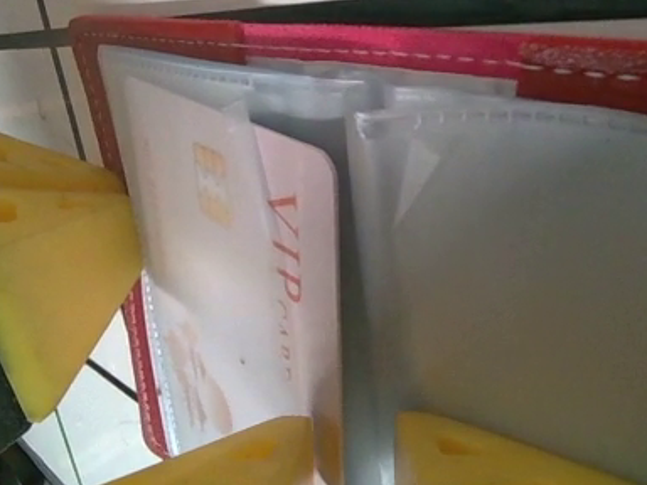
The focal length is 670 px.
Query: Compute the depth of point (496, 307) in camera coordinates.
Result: About 7.5 centimeters.
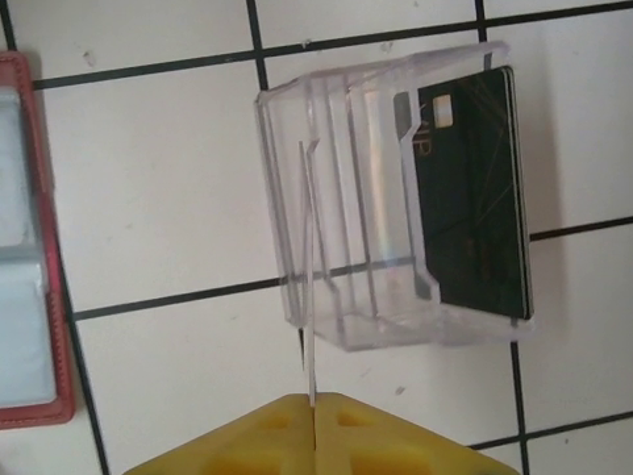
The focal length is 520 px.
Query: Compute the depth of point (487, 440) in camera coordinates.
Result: About 26.0 centimeters.
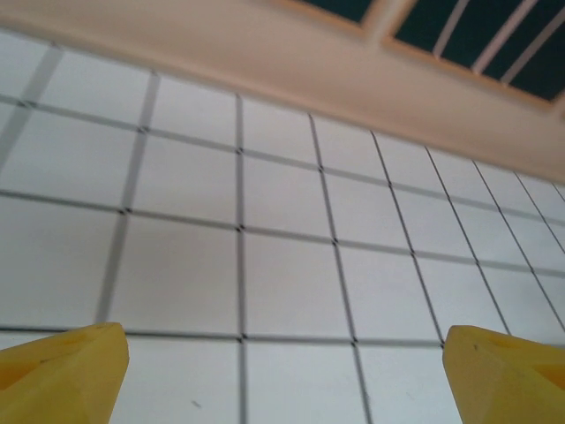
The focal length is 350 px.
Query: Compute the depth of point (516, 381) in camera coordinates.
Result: About 6.6 centimeters.
